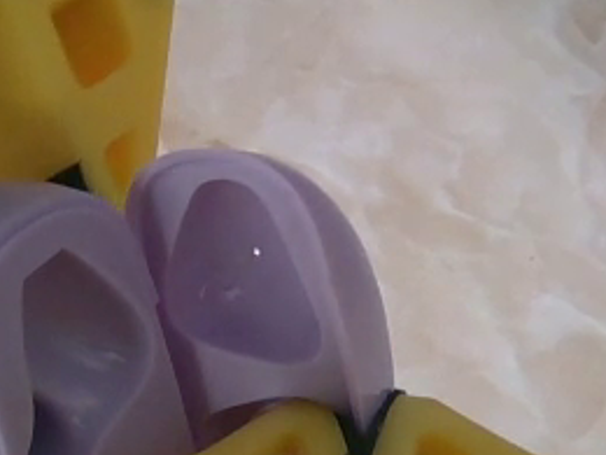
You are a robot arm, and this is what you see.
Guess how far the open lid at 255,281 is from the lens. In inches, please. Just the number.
3.5
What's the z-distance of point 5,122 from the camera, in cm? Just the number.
9.9
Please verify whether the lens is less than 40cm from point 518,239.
Yes
